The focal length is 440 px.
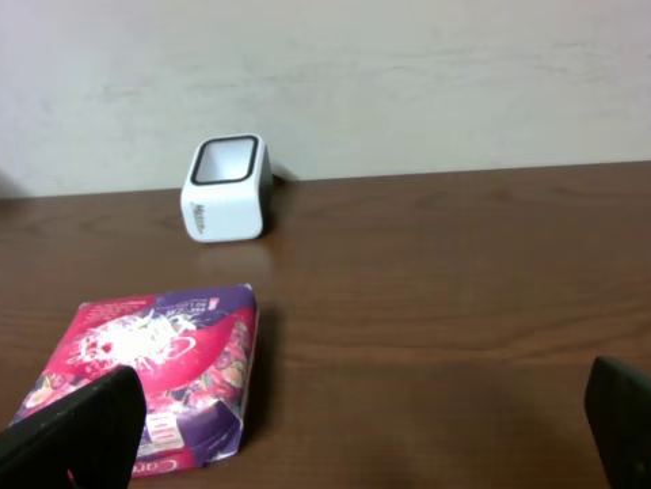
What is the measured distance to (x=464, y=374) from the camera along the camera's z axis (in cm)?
29.7

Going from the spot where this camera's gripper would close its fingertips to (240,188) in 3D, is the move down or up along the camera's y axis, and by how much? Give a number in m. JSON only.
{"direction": "up", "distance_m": 0.094}

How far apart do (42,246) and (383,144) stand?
1.455 ft

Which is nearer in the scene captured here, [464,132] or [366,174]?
[464,132]

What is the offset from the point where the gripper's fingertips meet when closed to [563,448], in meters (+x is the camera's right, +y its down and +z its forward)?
(0.129, 0.082, 0.146)

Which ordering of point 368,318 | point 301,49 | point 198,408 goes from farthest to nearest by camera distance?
point 301,49, point 368,318, point 198,408

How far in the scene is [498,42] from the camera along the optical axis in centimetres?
49.1

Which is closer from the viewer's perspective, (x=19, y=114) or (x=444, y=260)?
(x=444, y=260)

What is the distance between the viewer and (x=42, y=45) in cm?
58.1

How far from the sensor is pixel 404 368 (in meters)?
0.310

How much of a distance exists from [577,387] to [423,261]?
0.178 m

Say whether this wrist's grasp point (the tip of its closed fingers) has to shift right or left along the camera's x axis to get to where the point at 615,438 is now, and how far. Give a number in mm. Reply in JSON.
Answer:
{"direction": "right", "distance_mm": 51}

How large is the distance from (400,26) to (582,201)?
0.287 metres

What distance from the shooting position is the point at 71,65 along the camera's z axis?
0.589 metres

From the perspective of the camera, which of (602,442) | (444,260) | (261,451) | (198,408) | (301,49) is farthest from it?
(301,49)

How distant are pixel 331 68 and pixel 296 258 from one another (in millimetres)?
247

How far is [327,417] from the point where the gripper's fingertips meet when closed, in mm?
206

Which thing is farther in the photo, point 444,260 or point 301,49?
point 301,49

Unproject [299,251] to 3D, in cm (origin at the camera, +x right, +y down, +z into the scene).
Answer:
(-2.7, 0.8, 46.6)

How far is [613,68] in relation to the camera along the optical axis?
1.589ft

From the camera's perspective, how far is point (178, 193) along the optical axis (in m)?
0.648

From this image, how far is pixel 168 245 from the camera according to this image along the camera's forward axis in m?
0.519

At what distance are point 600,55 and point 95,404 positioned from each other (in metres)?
0.589

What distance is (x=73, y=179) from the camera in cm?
68.2

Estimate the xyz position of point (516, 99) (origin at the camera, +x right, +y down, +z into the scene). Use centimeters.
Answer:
(23.4, -17.7, 52.1)

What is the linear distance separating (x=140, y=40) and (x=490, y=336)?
53.2 cm

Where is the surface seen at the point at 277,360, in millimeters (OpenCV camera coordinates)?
(-36, 88, 337)
